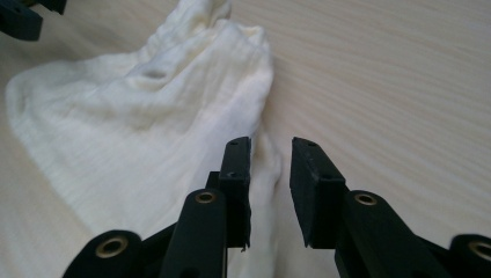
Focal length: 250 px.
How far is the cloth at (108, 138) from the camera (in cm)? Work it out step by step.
Physical size ≈ 19.2 cm
Edges: (19, 138), (266, 138)
Size in the image = 266 - 19 = 247 px
Distance = focal length × physical size / size in the image = 250 × 19.2 / 247 = 19.4 cm
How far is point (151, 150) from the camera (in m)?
0.183
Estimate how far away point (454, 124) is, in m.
0.188
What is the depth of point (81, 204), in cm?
16.2
